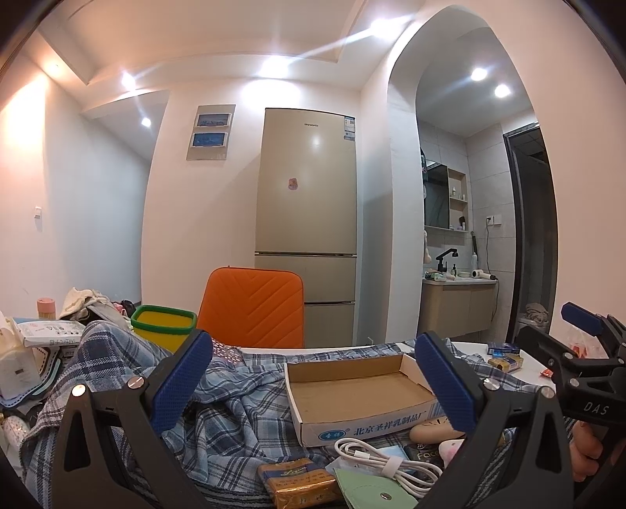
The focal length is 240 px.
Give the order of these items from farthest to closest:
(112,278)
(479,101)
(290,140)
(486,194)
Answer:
(112,278) > (486,194) > (479,101) > (290,140)

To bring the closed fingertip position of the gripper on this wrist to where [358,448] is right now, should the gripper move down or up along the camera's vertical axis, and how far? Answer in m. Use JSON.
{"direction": "down", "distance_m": 0.164}

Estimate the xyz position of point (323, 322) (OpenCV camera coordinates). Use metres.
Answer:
(0.060, 0.314, 1.220)

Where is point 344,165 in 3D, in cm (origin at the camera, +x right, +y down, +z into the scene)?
(17.7, -51.9, 122.3)

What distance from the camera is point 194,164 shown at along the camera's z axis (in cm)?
154.3

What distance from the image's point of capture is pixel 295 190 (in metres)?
1.180

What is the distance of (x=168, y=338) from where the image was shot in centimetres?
37.1

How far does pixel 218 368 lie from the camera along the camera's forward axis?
351mm

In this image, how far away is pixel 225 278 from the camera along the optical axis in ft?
2.559

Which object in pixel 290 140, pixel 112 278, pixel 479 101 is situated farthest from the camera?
pixel 112 278

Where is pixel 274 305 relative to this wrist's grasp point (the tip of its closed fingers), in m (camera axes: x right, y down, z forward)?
(-0.115, 0.102, 0.609)

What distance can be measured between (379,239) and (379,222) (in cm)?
11.1

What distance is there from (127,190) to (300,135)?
9.329ft

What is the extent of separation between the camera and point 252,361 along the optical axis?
1.497ft

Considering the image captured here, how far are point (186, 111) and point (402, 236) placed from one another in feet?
6.306

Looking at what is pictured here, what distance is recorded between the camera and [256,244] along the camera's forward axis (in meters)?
1.153

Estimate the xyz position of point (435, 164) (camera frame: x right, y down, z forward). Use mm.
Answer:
(1128, -883, 1855)

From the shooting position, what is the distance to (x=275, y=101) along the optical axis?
163.4cm

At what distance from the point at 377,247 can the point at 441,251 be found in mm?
806

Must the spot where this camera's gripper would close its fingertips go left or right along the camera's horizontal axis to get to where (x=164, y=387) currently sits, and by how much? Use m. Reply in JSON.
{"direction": "left", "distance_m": 0.051}

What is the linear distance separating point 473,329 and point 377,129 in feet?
5.581

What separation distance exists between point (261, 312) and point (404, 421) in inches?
22.52

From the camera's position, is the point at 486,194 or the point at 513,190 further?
the point at 486,194

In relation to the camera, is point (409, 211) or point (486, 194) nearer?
point (409, 211)

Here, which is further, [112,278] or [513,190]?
[112,278]

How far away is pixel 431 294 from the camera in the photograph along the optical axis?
4.780ft

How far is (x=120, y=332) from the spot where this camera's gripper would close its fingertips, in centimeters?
17.8
